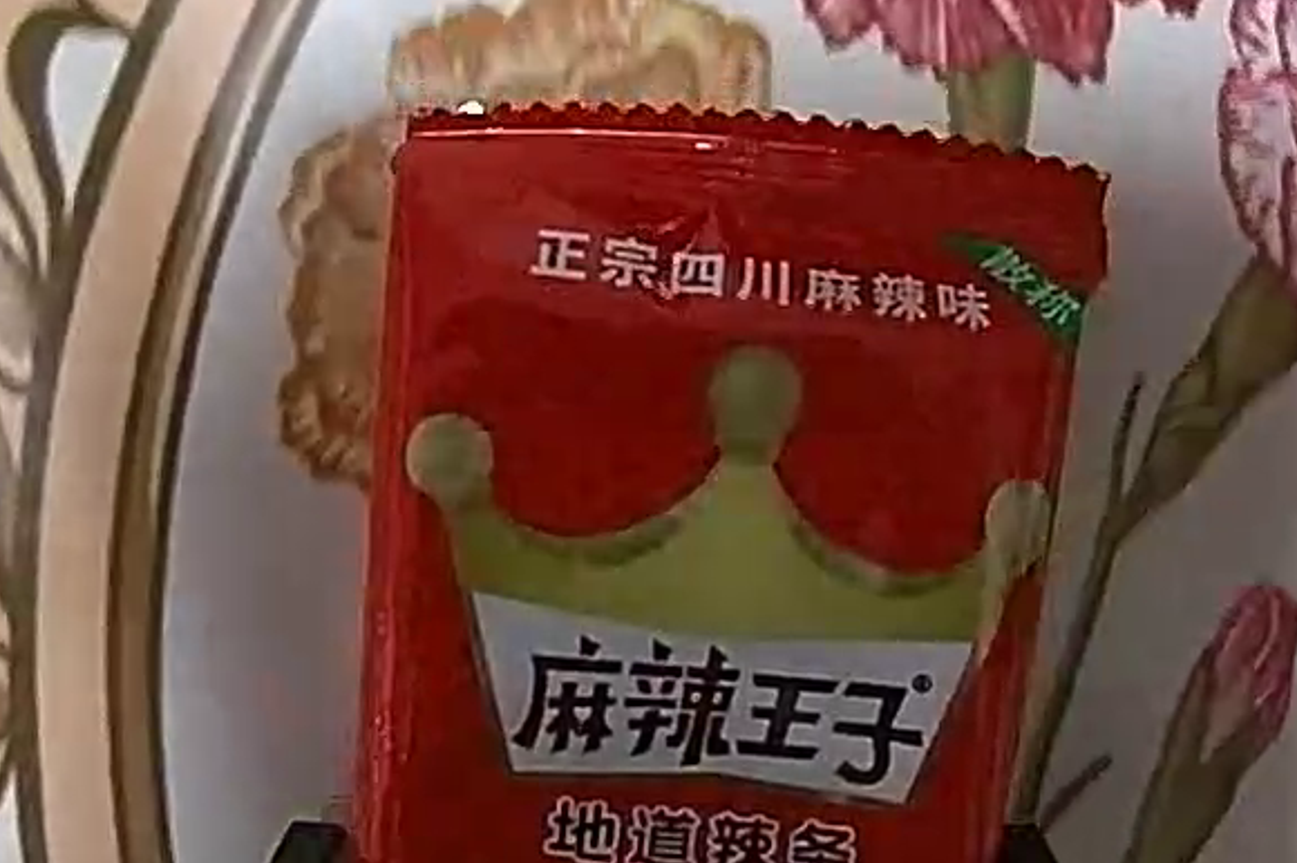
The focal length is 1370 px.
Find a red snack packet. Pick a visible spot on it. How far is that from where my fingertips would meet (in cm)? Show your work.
Where the fingertips would meet: at (669, 851), depth ≈ 13.1 cm
Red snack packet: at (727, 394), depth ≈ 10.4 cm
Forward = object depth − fingertip depth = 10.4 − 13.1 = -2.7 cm
Right of the fingertips ≈ 0.5 cm
Down from the fingertips ≈ -4.2 cm
Straight-line distance = √(forward² + right² + down²) = √((-2.7)² + 0.5² + (-4.2)²) = 5.0 cm
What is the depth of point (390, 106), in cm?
12.7
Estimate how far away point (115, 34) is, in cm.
12.1
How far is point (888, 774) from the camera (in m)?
0.11
